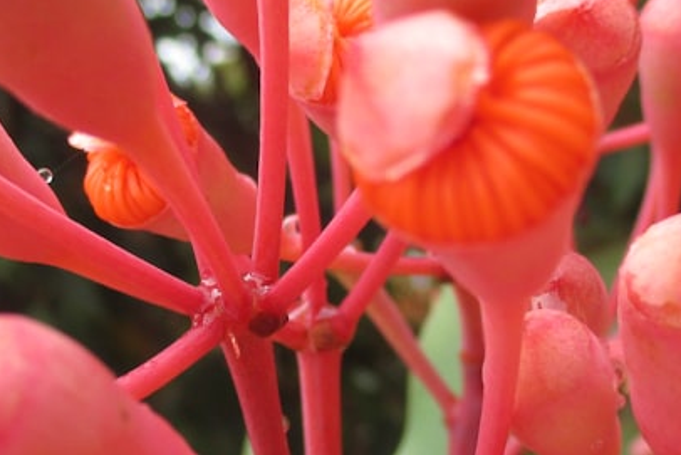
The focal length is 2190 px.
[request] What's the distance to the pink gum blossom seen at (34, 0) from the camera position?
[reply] Approximately 0.101 metres.
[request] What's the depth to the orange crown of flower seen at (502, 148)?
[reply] Approximately 0.092 metres.
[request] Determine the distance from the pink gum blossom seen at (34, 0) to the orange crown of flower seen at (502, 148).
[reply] Approximately 0.023 metres.
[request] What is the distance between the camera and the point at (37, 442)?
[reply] Approximately 0.094 metres.
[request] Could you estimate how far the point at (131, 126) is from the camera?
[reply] Approximately 0.111 metres.
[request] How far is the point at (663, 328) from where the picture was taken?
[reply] Approximately 0.109 metres.
